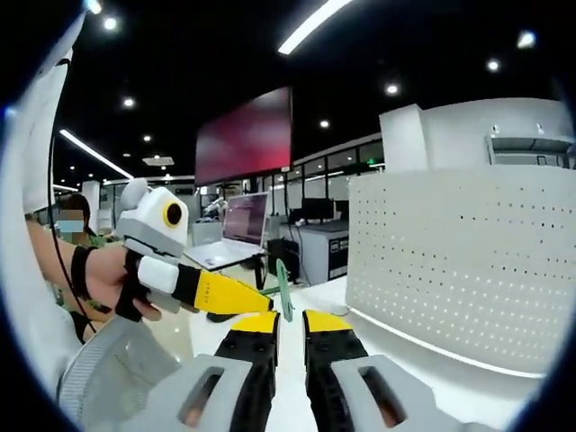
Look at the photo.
Question: Depth to the big wall screen at (245, 137), please. Report lengths in metres. Return JSON.
Answer: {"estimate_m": 0.71}

Question: What's the length of the vector from point (310, 187) to the laptop at (232, 236) (metres)? Return JSON.
Answer: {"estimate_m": 4.57}

Question: What's the depth of point (129, 242) in this frame (metres)? Return JSON.
Answer: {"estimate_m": 0.12}

Question: What distance separates the laptop at (232, 236) from the camera (metres)? Return JSON.
Answer: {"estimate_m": 0.92}

Question: Measure the straight-line distance from point (431, 110) to point (336, 272). Report lengths in metres. Return JSON.
Answer: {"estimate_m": 2.85}

Question: Check which of point (248, 110) and point (431, 110) is farther from the camera. Return JSON.
Answer: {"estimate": "point (431, 110)"}

Question: Which one is farther, camera-wise: point (334, 207) or point (336, 272)? Return JSON.
Answer: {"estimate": "point (334, 207)"}

Question: Where along the depth axis is point (286, 60), counting from the camera (metres)? Return JSON.
Answer: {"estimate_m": 1.75}

